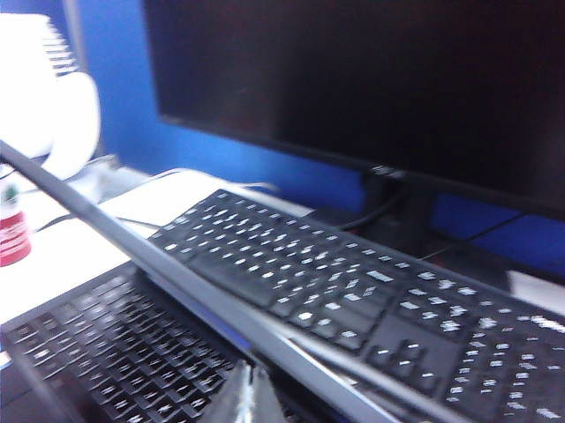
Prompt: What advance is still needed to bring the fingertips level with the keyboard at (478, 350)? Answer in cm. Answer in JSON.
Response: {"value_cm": 16.6}

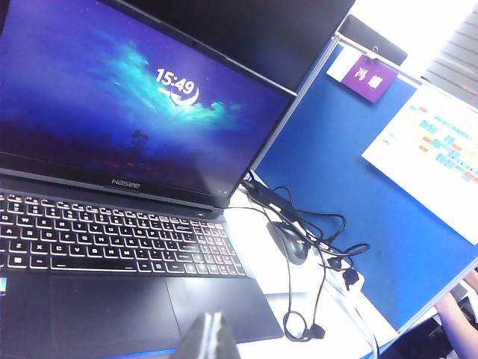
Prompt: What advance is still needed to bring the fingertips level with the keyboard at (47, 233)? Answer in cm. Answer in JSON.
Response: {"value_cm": 22.6}

